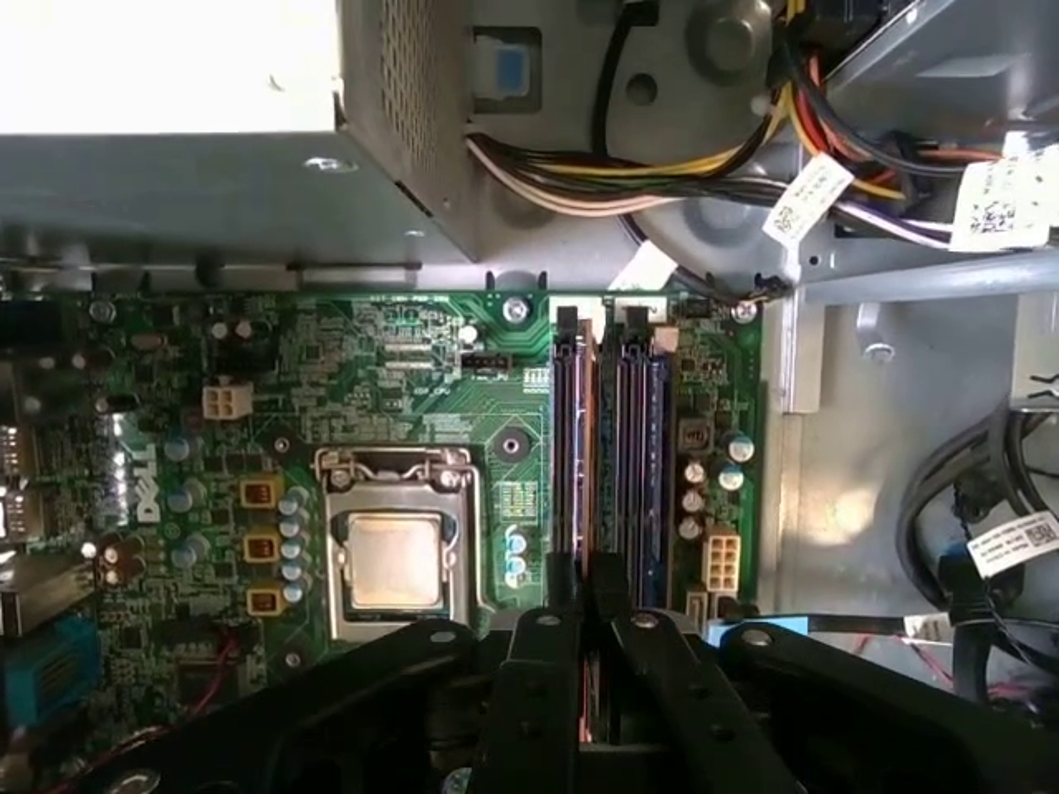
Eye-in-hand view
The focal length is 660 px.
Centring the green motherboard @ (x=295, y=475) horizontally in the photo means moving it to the right.
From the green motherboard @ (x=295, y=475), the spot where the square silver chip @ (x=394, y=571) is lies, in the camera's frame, 3 cm right, 3 cm down and 0 cm forward.
